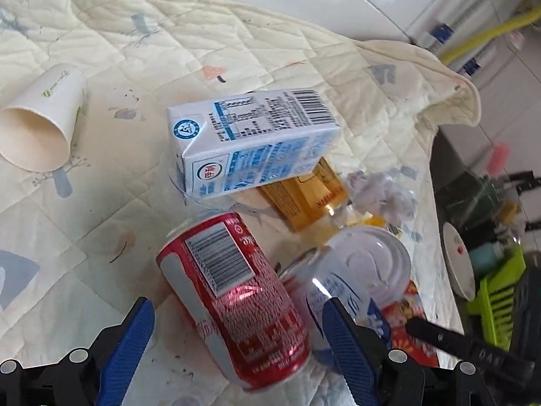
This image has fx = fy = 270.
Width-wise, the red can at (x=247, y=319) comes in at 6 centimeters.
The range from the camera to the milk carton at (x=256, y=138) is 14 centimeters.
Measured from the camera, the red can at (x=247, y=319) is 14 centimeters away.
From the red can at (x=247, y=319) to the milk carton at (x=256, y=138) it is 10 centimeters.
